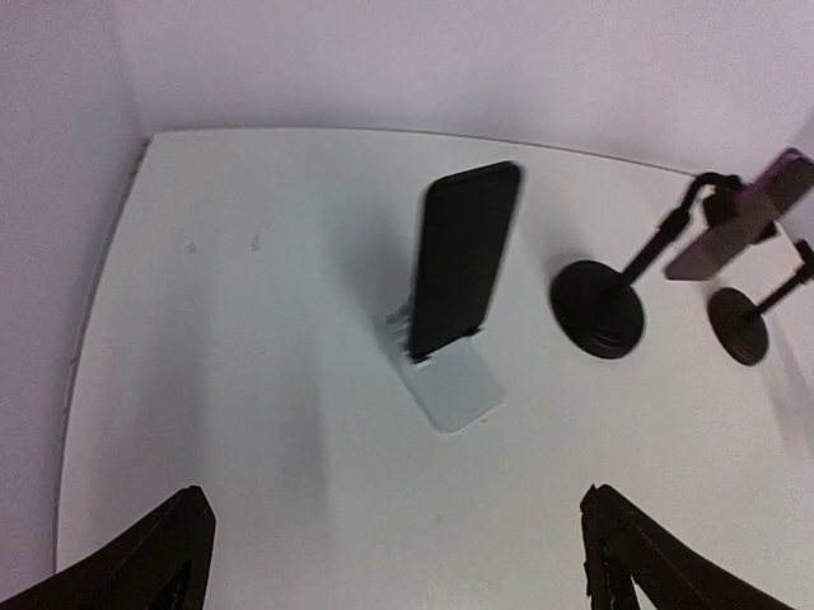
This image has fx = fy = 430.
### How big a vertical shift, in the tool frame, aims the gripper at the phone located at (467, 216), in centimetres? Answer in JSON. Positive means down.
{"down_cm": -2.7}

### From the wrist camera, does the small white stand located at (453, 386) show up left or right of the gripper? Answer in JSON.
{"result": "right"}

### Looking down from my wrist, is the phone located at (467, 216) off to my left? Answer in JSON.
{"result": false}

### Would the phone located at (467, 216) remain out ahead of the end effector after it moves 9 centimetres forward? Answer in JSON.
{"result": true}

